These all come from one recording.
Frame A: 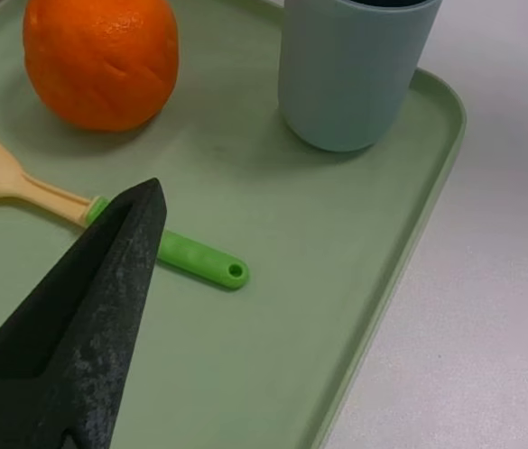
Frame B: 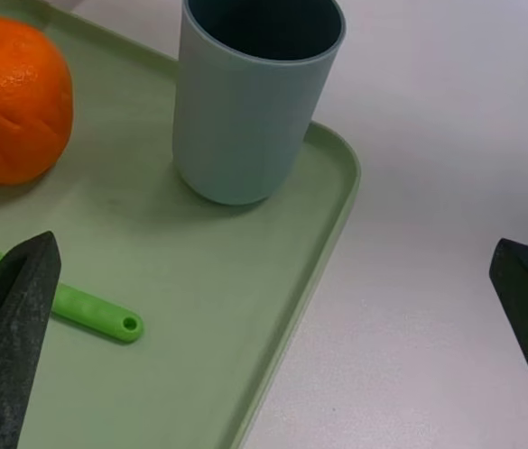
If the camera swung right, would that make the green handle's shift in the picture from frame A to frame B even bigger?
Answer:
yes
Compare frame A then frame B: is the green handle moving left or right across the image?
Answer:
left
